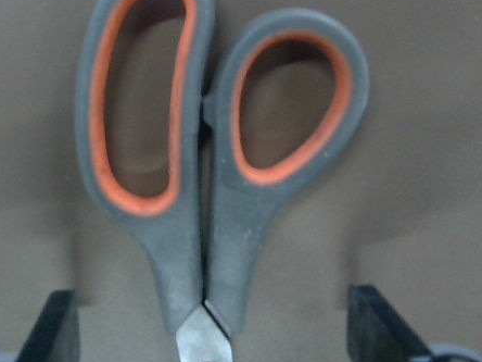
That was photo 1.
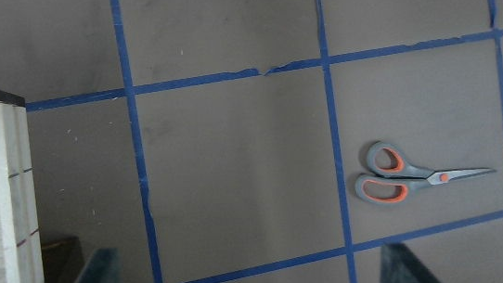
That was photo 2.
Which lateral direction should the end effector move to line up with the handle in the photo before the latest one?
left
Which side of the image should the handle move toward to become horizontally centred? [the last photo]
left
